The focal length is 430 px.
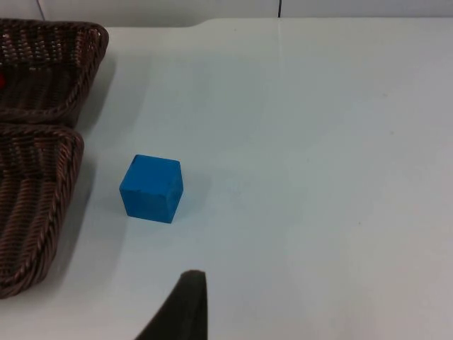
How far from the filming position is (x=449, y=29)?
0.703 metres

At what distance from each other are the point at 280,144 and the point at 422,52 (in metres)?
0.302

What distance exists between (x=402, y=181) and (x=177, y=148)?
0.270 m

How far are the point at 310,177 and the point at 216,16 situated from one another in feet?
1.226

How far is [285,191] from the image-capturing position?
494 mm

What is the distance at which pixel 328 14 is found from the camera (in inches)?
28.68

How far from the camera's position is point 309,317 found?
1.310 feet

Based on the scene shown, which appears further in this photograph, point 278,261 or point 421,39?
point 421,39

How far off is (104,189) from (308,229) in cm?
23.5

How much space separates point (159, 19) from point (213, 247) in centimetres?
46.2

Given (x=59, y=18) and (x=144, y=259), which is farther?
(x=59, y=18)

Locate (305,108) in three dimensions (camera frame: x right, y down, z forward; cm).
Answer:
(10.8, -10.1, 58.5)

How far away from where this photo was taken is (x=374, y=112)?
1.896 feet

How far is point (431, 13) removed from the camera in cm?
73.0

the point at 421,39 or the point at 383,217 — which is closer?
the point at 383,217

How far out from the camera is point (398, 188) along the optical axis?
19.47 inches

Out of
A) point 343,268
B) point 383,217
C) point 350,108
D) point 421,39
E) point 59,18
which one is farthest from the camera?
point 59,18

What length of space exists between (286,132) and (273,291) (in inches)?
8.70

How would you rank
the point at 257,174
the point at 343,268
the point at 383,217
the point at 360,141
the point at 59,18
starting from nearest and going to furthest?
1. the point at 343,268
2. the point at 383,217
3. the point at 257,174
4. the point at 360,141
5. the point at 59,18

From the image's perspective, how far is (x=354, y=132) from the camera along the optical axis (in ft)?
1.817

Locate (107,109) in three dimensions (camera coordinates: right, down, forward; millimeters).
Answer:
(-159, -99, 586)

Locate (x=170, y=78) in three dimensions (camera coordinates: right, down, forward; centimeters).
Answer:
(-8.0, -15.0, 62.8)

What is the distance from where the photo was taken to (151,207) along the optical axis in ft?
1.479
